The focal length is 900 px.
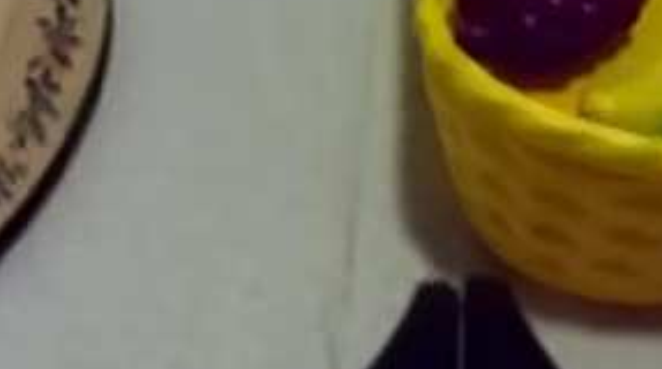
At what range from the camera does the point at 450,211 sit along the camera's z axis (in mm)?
327

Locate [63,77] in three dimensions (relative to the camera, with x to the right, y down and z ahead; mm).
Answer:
(-107, -40, 344)

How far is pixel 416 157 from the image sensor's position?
1.117 ft

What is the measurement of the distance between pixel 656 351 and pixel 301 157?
14.8cm

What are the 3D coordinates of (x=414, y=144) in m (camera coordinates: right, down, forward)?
(0.032, -0.016, 0.343)

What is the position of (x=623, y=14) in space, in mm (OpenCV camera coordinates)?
(119, -69, 347)

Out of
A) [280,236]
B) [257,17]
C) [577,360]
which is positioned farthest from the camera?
[257,17]

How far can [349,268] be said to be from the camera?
1.027ft

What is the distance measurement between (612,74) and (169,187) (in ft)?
0.562

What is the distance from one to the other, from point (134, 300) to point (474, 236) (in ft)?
0.403

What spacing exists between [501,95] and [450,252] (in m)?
0.109

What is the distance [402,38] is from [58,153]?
150mm

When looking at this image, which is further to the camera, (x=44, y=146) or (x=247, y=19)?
(x=247, y=19)

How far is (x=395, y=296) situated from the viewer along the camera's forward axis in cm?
30.7

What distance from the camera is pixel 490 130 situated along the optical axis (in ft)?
0.760

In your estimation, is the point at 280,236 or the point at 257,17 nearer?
the point at 280,236

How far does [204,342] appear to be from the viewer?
29.7cm

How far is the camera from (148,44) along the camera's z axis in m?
0.373

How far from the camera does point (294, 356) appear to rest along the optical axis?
11.58 inches

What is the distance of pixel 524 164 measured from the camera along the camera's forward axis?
23.5 centimetres

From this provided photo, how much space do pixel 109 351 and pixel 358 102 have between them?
0.455ft

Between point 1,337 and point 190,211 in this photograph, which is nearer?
point 1,337

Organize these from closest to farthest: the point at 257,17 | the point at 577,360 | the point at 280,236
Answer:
1. the point at 577,360
2. the point at 280,236
3. the point at 257,17
